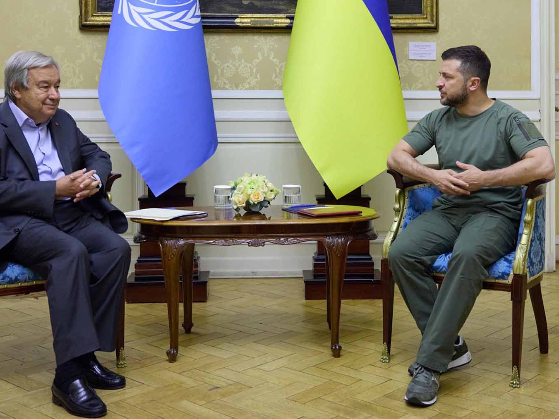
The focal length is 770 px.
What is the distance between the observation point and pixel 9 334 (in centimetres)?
327

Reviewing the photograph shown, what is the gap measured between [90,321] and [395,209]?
1.23 meters

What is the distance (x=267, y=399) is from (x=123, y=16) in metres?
2.33

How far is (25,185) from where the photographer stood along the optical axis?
8.45 feet

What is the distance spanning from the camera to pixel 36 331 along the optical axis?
10.9 feet

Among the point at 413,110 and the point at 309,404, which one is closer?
the point at 309,404

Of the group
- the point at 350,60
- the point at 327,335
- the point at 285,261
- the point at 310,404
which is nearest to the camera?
the point at 310,404

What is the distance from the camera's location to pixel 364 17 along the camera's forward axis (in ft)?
13.2

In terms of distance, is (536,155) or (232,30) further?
(232,30)

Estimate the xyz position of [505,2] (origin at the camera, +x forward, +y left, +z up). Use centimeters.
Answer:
(466, -136, 124)

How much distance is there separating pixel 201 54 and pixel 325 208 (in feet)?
4.48

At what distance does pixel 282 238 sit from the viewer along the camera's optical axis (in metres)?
2.88

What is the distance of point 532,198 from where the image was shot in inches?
104

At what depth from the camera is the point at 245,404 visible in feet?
7.91

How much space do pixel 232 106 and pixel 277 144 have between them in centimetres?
35

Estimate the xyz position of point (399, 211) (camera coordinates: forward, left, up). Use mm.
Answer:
(2989, -465, -10)

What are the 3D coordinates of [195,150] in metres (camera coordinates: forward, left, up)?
(3.96, 0.44, 0.30)

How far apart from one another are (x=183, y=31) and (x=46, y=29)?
98 cm

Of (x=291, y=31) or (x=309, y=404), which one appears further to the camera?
(x=291, y=31)

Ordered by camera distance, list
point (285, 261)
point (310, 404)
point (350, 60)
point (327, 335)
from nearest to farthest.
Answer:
point (310, 404) < point (327, 335) < point (350, 60) < point (285, 261)

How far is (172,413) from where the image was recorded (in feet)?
7.59

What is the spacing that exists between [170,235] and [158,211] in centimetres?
23

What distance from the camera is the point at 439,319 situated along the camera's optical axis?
101 inches
